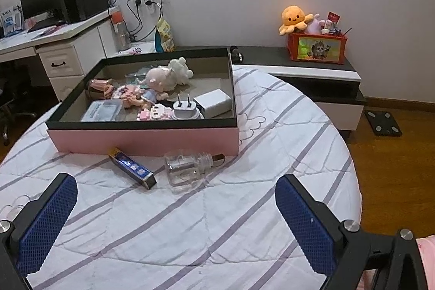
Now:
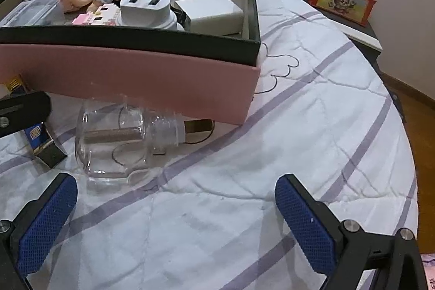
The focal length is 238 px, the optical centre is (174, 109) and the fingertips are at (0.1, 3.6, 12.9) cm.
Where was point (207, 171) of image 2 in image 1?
[225, 175]
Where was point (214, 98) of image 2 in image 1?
[223, 145]
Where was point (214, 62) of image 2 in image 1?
[220, 129]
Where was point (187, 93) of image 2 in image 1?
[210, 144]
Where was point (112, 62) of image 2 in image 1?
[174, 135]
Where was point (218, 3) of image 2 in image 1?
[217, 94]
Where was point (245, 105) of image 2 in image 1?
[237, 146]
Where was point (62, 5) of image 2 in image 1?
[123, 104]
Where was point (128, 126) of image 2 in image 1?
[187, 162]
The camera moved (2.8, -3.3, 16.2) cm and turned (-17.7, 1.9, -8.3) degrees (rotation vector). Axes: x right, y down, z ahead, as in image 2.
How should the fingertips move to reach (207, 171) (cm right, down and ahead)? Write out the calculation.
In image 1: (225, 175)
Lens distortion: too large to triangulate
Depth by eye ≈ 12.3 cm
Right of the camera = (x - centre x) · depth / focal length = (207 - 174) · 12.3 / 238 = 1.7 cm
Down from the camera = (y - centre y) · depth / focal length = (171 - 109) · 12.3 / 238 = 3.2 cm
From the fingertips = (right, down, depth) - fingertips = (1.7, 3.2, 12.3) - (0.1, 3.6, 12.9) = (1.6, -0.4, -0.6) cm
Between the fingers? yes
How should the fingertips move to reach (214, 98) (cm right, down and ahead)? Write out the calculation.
In image 1: (223, 145)
Lens distortion: too large to triangulate
Depth by eye ≈ 12.8 cm
Right of the camera = (x - centre x) · depth / focal length = (214 - 174) · 12.8 / 238 = 2.2 cm
Down from the camera = (y - centre y) · depth / focal length = (98 - 109) · 12.8 / 238 = -0.6 cm
From the fingertips = (right, down, depth) - fingertips = (2.2, -0.6, 12.8) - (0.1, 3.6, 12.9) = (2.1, -4.2, -0.1) cm
Between the fingers? no
